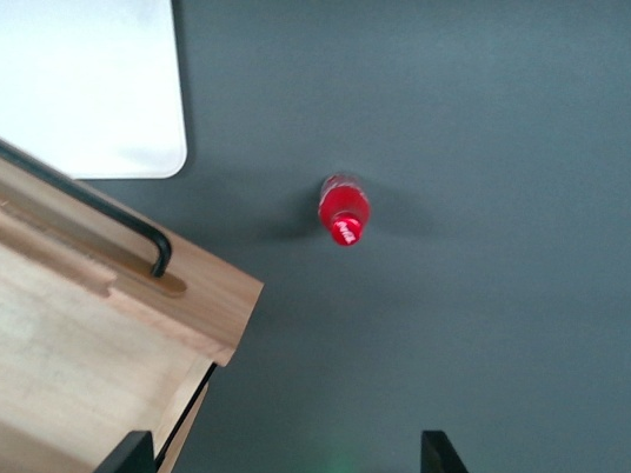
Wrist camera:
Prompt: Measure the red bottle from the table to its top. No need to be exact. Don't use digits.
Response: Nineteen centimetres.

